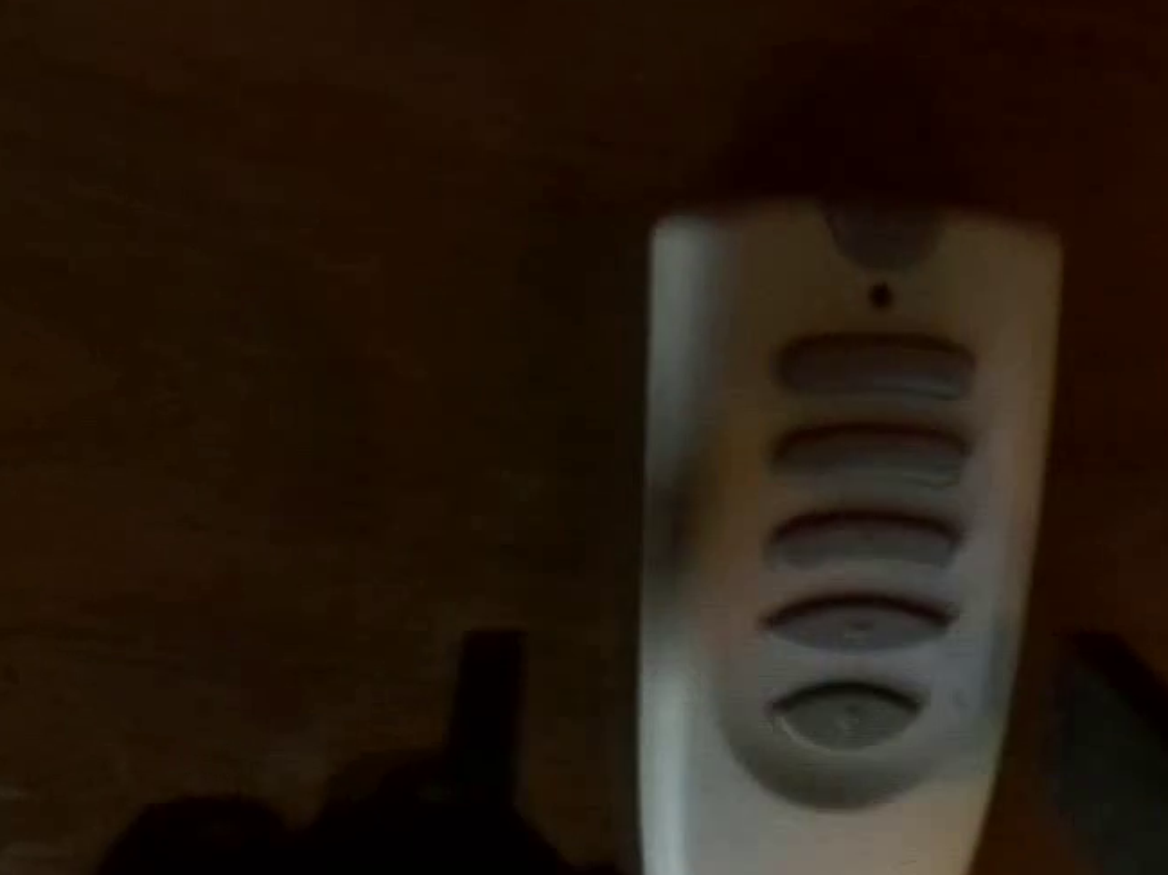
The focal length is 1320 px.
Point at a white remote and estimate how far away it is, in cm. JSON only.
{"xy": [852, 327], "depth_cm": 16.7}
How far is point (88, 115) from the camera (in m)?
0.167
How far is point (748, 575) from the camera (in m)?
0.173
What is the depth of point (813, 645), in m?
0.175
